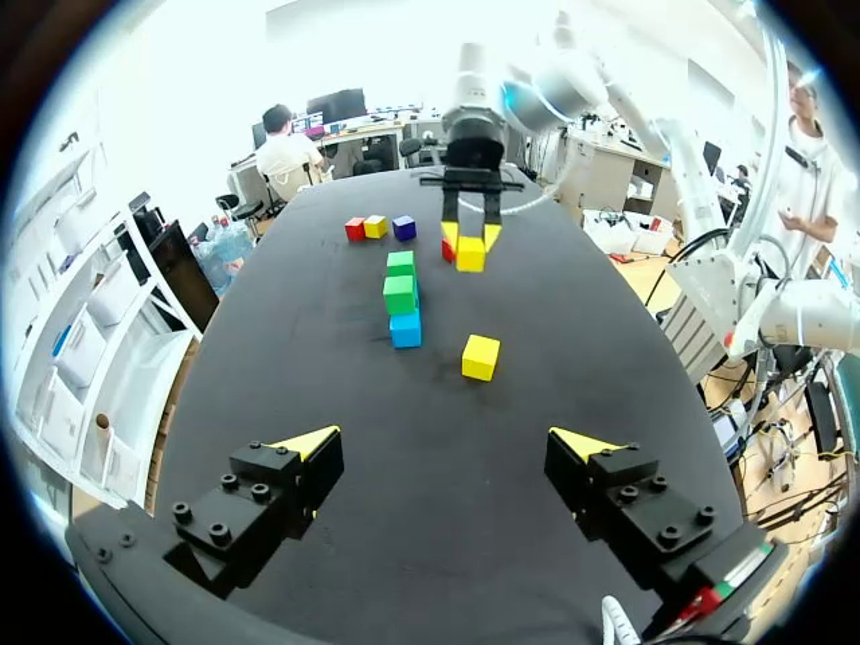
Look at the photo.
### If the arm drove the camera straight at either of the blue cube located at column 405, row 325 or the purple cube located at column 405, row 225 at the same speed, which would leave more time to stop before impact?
the purple cube

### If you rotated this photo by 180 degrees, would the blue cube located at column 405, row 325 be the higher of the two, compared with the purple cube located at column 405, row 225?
yes

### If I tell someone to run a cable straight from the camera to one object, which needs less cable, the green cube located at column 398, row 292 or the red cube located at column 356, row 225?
the green cube

